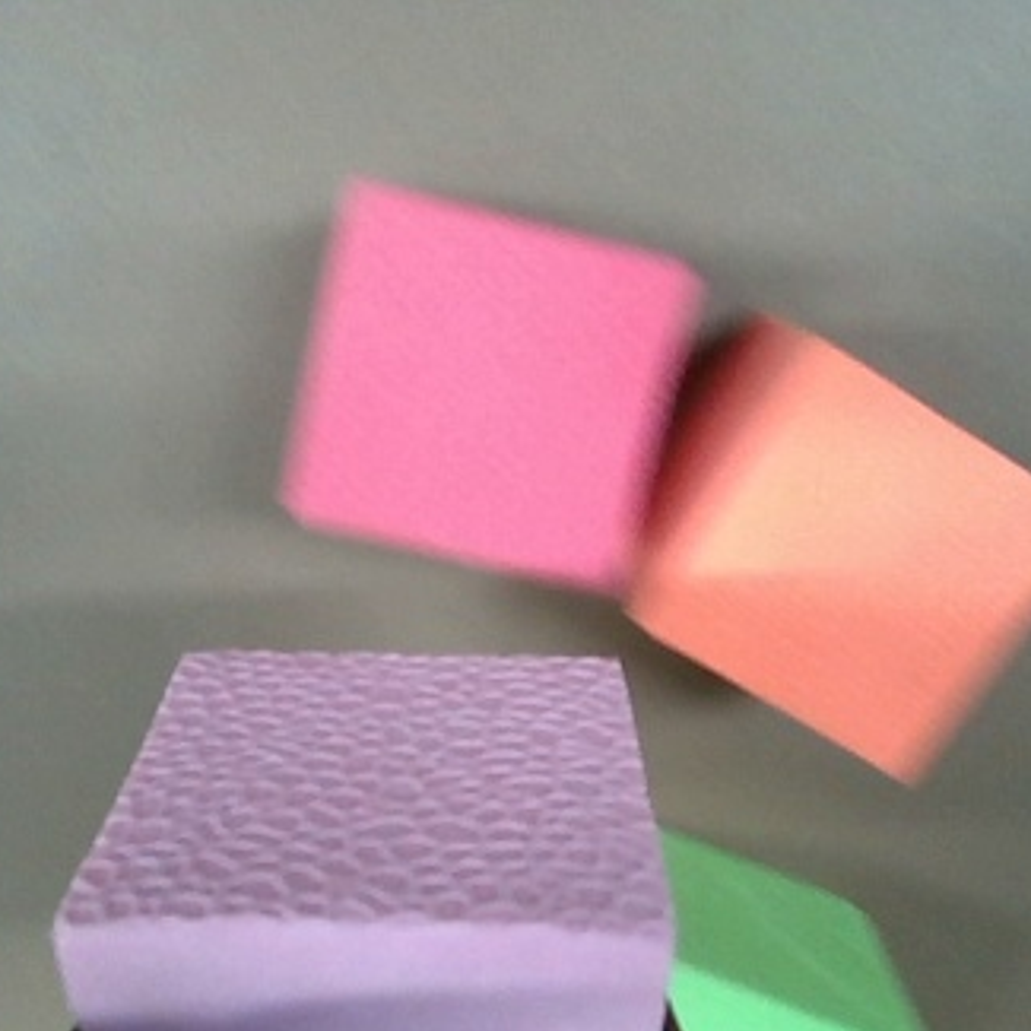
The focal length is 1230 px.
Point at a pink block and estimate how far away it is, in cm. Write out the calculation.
Location: (499, 356)
Edge pixels: (309, 346), (661, 433)
Span in pixels = sqrt((661 - 309)^2 + (433 - 346)^2) = 363 px
True span: about 6.3 cm
Depth = focal length * true span / span in pixels = 1230 * 6.3 / 363 = 21.3 cm
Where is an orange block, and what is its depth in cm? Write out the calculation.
Location: (851, 556)
Edge pixels: (751, 691), (931, 414)
Span in pixels = sqrt((931 - 751)^2 + (691 - 414)^2) = 330 px
True span: about 5.8 cm
Depth = focal length * true span / span in pixels = 1230 * 5.8 / 330 = 21.6 cm
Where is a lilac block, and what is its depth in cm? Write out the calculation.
Location: (356, 854)
Edge pixels: (83, 866), (657, 861)
Span in pixels = sqrt((657 - 83)^2 + (866 - 861)^2) = 574 px
True span: about 5.8 cm
Depth = focal length * true span / span in pixels = 1230 * 5.8 / 574 = 12.4 cm
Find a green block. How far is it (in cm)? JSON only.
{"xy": [788, 985], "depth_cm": 25.1}
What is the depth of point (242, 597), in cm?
28.8
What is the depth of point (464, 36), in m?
0.253
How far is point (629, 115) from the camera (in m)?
0.256
